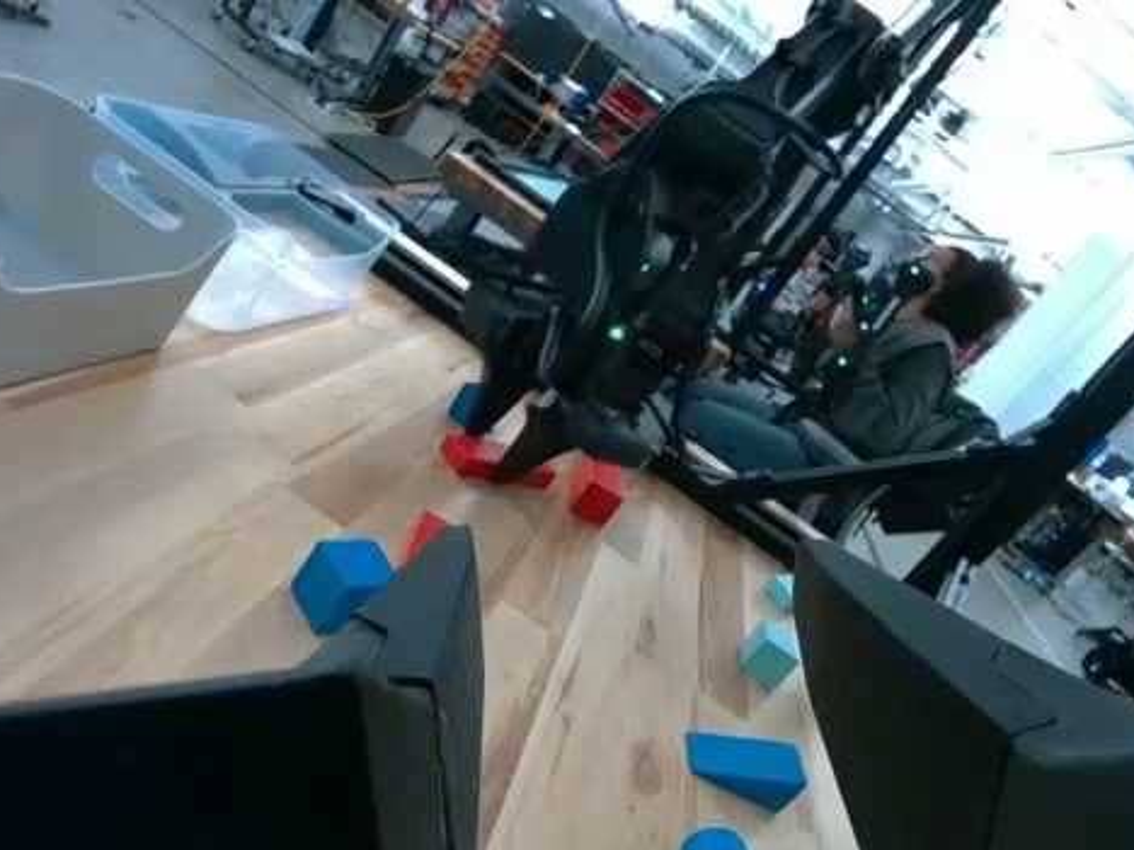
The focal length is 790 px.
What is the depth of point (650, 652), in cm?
49.2
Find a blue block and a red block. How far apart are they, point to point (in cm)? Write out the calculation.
Blue block: pixel (752, 766), depth ≈ 42.9 cm
Red block: pixel (590, 497), depth ≈ 59.3 cm
Difference in the image plane ≈ 16.7 cm
Depth difference = 59.3 - 42.9 = 16.4 cm
Total distance = √(difference in the image plane² + depth difference²) = √(16.7² + 16.4²) = 23.4 cm
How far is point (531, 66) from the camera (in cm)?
428.7
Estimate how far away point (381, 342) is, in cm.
63.3
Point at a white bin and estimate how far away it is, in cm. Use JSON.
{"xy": [35, 245], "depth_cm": 42.7}
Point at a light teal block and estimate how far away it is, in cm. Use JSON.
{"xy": [769, 655], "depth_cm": 54.6}
